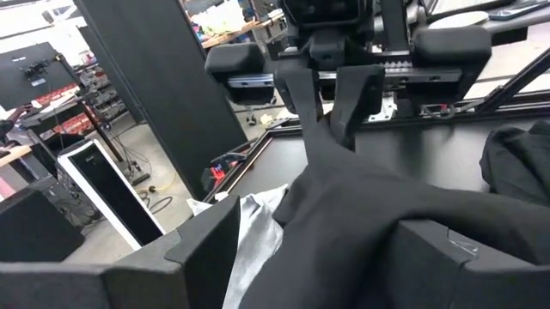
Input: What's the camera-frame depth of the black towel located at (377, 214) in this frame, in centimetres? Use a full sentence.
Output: The range from the camera to the black towel located at (377, 214) is 8.6 cm.
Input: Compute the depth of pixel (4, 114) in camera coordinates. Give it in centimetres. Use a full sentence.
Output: Looking through the camera, pixel (4, 114) is about 238.2 cm away.
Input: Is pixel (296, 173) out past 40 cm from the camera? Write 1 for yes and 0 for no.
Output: 1
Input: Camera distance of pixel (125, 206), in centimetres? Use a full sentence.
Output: The estimated depth of pixel (125, 206) from the camera is 132.0 cm.
